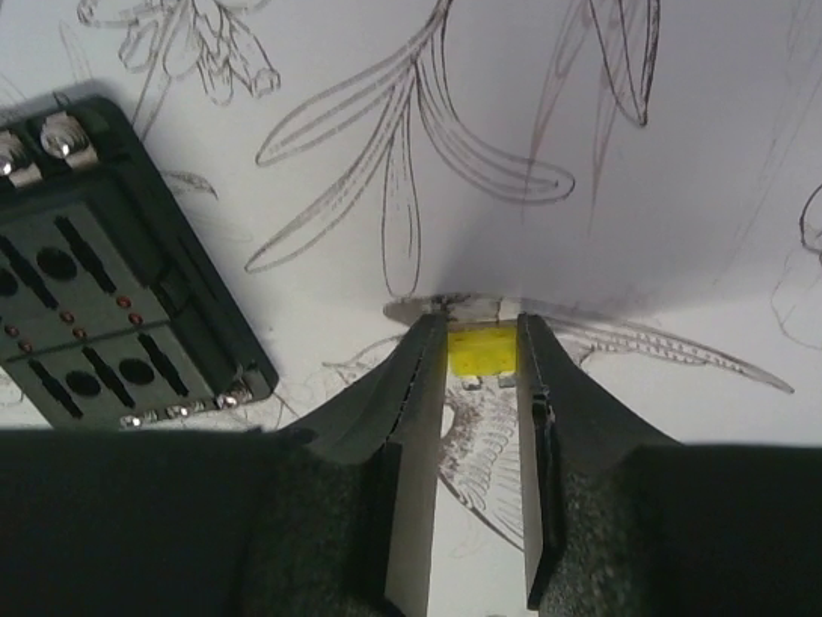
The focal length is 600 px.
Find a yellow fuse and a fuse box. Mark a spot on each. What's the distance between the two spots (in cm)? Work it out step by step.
Yellow fuse: at (483, 353), depth ≈ 15.0 cm
Fuse box: at (106, 272), depth ≈ 12.4 cm
Offset across the image ≈ 8.2 cm
Depth offset = 15.0 − 12.4 = 2.6 cm
Distance = √(offset across the image² + depth offset²) = √(8.2² + 2.6²) = 8.6 cm
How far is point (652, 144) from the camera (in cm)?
12.7
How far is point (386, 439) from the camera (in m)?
0.07
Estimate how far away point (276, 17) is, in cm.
11.7
